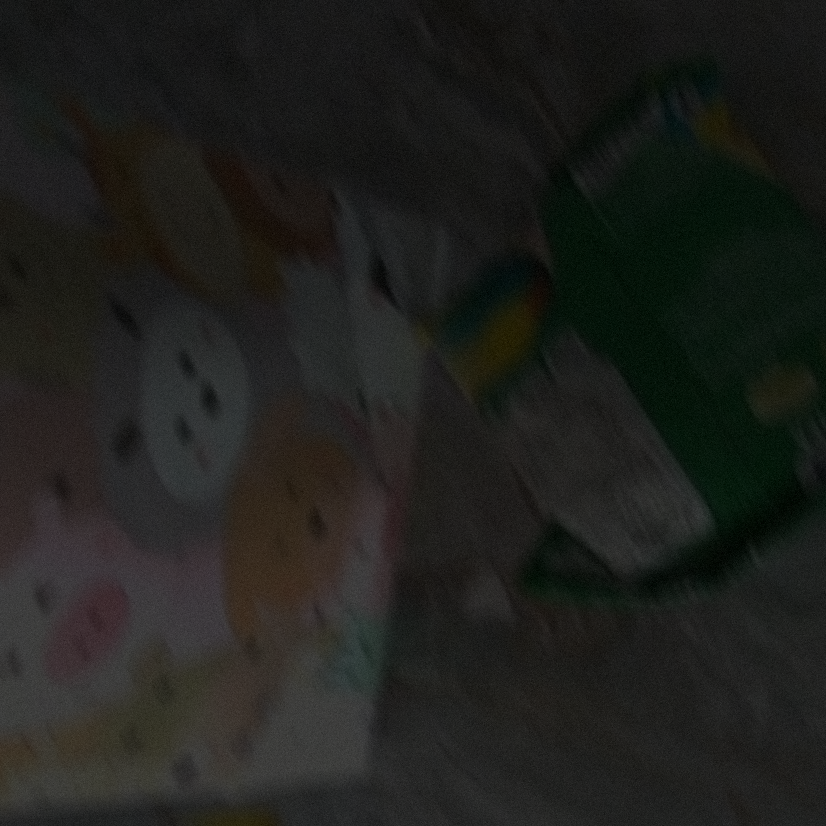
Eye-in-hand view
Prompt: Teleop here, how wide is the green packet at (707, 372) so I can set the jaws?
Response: about 4 inches

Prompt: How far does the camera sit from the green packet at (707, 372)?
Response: about 11 inches

